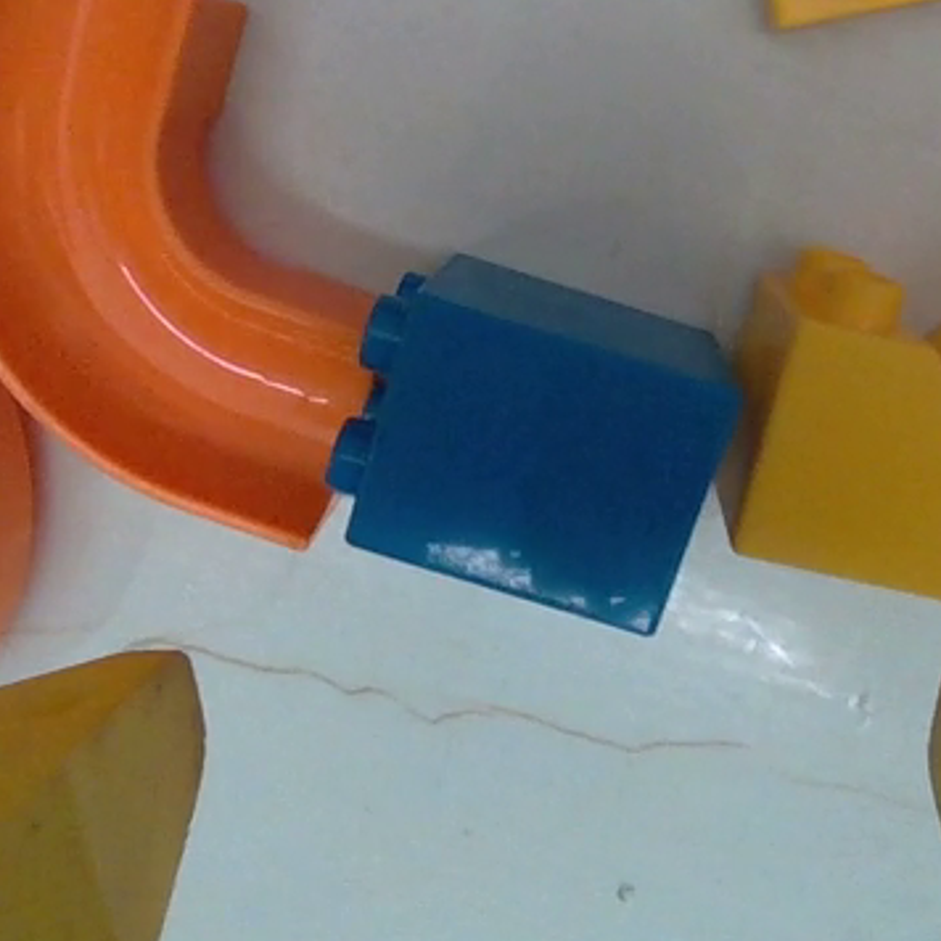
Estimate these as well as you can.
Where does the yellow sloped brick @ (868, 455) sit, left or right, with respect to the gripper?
right
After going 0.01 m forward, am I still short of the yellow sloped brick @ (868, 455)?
yes
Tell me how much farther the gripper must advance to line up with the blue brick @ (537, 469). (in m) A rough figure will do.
about 0.03 m
